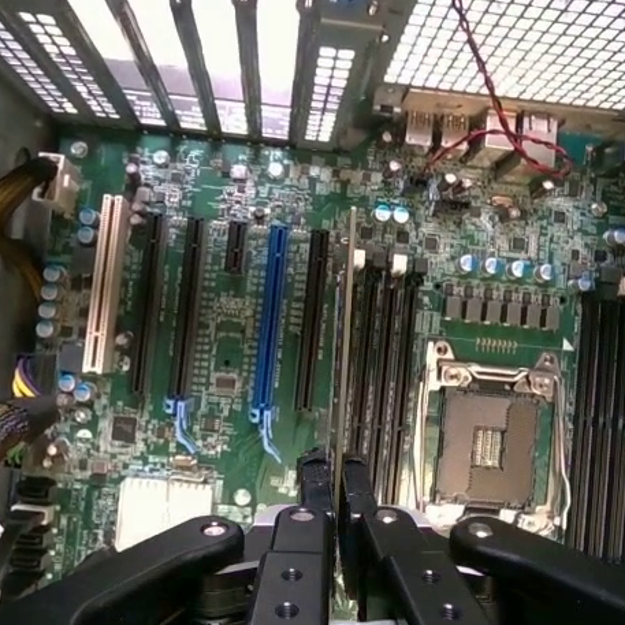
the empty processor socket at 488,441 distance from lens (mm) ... 271
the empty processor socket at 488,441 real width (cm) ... 4.8
